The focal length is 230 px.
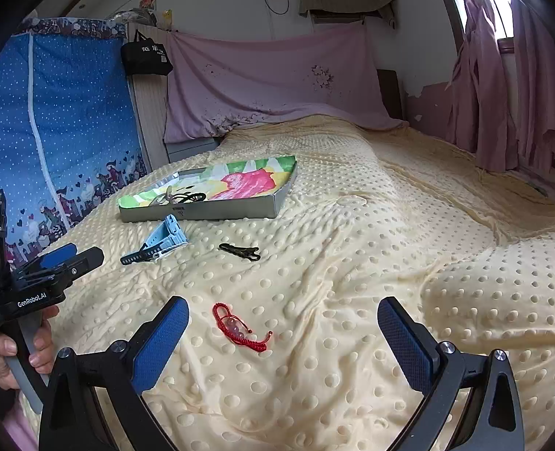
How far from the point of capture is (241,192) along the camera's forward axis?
451 mm

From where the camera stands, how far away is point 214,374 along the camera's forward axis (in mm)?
135

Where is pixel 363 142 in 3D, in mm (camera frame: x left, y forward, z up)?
(-357, 842, 347)

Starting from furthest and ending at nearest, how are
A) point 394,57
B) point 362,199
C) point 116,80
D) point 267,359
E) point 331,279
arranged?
point 394,57 > point 116,80 > point 362,199 > point 331,279 > point 267,359

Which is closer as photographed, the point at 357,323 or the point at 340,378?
the point at 340,378

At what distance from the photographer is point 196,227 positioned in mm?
339

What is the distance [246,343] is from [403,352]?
12.3 centimetres

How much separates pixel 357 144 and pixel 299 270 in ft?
2.32

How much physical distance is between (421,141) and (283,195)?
3.570 feet

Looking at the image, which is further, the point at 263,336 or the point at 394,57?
the point at 394,57

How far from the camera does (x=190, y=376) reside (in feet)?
0.44

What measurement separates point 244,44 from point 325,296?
2064 mm

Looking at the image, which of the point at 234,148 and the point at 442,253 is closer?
the point at 442,253

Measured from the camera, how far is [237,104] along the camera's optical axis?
1.48 meters

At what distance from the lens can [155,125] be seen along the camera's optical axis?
1401mm

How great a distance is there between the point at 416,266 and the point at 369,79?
1.79 meters

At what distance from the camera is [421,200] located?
0.46m

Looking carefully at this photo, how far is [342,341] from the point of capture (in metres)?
0.15

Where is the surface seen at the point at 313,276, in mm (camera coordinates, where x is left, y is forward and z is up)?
(-36, 215, -50)

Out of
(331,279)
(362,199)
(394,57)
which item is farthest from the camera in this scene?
(394,57)

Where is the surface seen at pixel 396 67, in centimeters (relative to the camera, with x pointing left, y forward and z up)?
(-97.4, 133.0, 133.1)

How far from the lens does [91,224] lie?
1.350ft

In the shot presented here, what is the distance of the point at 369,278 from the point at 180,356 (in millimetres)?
187
